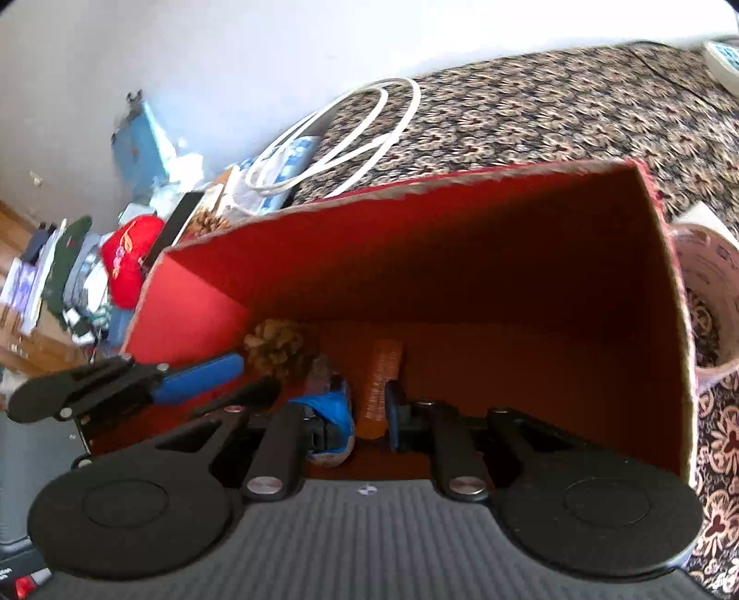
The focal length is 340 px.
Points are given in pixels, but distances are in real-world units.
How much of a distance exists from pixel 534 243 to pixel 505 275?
0.03 meters

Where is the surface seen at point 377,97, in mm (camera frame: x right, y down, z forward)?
(11, -297, 439)

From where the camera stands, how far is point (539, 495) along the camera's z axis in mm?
50

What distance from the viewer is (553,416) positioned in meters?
0.17

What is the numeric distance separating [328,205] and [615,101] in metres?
0.32

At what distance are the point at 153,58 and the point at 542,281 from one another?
0.73 meters

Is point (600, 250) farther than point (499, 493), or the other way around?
point (600, 250)

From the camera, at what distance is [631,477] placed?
0.05 meters

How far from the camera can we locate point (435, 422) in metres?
0.08

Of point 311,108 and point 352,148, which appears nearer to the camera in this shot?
point 352,148

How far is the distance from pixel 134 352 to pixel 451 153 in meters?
0.33

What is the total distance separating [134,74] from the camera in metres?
0.47

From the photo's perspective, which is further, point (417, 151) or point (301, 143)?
point (301, 143)

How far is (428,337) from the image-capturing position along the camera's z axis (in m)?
0.23

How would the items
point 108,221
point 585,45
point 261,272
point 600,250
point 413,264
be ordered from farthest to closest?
point 108,221 → point 585,45 → point 261,272 → point 413,264 → point 600,250

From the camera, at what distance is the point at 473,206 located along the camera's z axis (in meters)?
0.12

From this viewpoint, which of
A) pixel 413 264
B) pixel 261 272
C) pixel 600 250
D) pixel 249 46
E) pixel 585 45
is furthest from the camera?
pixel 249 46

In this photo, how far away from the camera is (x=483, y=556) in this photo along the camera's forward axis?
40mm

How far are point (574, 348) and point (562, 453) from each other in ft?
0.46

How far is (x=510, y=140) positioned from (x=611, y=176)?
0.23 m

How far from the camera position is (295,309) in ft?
0.86

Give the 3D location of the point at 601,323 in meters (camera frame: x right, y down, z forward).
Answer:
(0.131, 0.012, 0.163)

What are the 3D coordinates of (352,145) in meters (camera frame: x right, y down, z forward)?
(-0.022, -0.194, 0.396)
